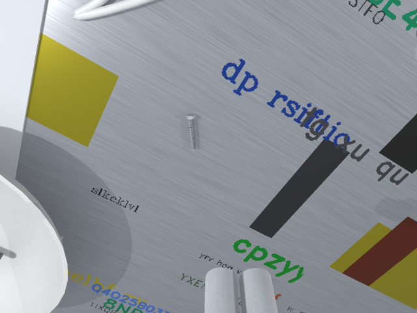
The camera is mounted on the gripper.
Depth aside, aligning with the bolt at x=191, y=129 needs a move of 0.9 inches left and 0.6 inches up.
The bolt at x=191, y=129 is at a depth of 7.2 inches.
